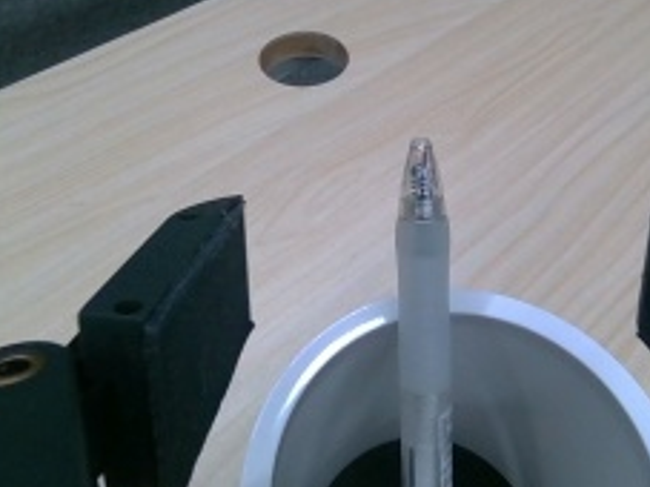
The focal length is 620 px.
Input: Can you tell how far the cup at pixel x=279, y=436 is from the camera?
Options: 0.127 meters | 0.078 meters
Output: 0.127 meters
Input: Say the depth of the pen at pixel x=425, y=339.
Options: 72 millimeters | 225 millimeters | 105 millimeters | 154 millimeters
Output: 105 millimeters
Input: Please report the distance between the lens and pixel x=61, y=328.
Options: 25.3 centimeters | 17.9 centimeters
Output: 25.3 centimeters
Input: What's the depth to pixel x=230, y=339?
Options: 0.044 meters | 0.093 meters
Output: 0.093 meters
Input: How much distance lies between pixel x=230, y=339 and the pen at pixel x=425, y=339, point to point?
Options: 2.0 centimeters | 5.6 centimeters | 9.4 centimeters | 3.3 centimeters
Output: 3.3 centimeters
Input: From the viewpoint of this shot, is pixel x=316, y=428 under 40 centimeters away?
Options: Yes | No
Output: Yes
